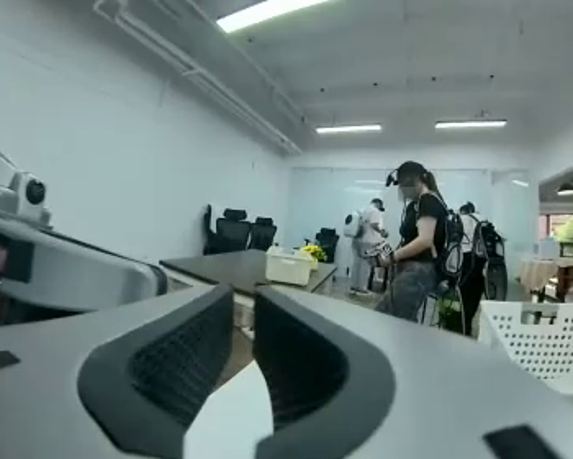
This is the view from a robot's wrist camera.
Is the surface at (226, 89) nearer the camera than the surface at (251, 386), or is it the reverse?
Answer: The surface at (226, 89) and the surface at (251, 386) differ in depth, and the closer of them is the surface at (251, 386).
Determine the distance from the surface at (251, 386) to the surface at (421, 107).
Answer: Measured in 3D, the distance from the surface at (251, 386) to the surface at (421, 107) is 5.73 m.
Which is the closer of the two, the surface at (97, 95) or the surface at (442, 41)?
Answer: For the surface at (97, 95) versus the surface at (442, 41), closer to the camera is the surface at (97, 95).
Depth-wise, the surface at (87, 163) or the surface at (421, 107): which comes first?
Answer: In the depth comparison of the surface at (87, 163) and the surface at (421, 107), the closer one is the surface at (87, 163).
Can you tell how far the surface at (89, 49) is from the camera?
Answer: In camera coordinates, the surface at (89, 49) has a depth of 1.59 m.
